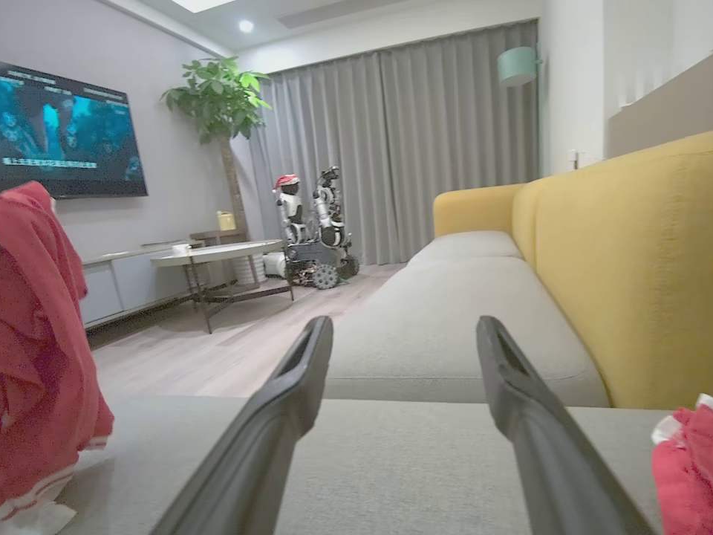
depth reading for point x=525, y=136	3.20 meters
depth reading for point x=67, y=61	2.49 meters
depth reading for point x=310, y=151	3.96 meters
depth reading for the yellow backrest at x=705, y=259	0.39 meters
depth reading for point x=277, y=191	3.83 meters
depth reading for point x=384, y=250	3.83 meters
depth reading for point x=180, y=320	2.60 meters
measured depth of point x=411, y=161	3.60 meters
